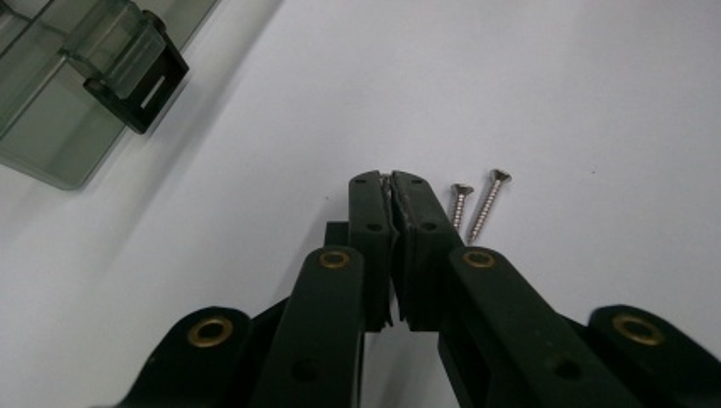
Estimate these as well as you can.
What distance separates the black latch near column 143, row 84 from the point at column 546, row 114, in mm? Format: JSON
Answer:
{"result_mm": 126}
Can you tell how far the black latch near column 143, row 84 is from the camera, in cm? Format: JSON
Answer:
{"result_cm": 10.3}
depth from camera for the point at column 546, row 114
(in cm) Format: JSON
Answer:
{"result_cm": 12.5}
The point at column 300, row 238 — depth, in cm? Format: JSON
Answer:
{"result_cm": 10.8}
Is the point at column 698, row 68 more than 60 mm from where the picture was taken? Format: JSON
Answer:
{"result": true}
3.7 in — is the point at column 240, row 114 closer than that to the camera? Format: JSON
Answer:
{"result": false}
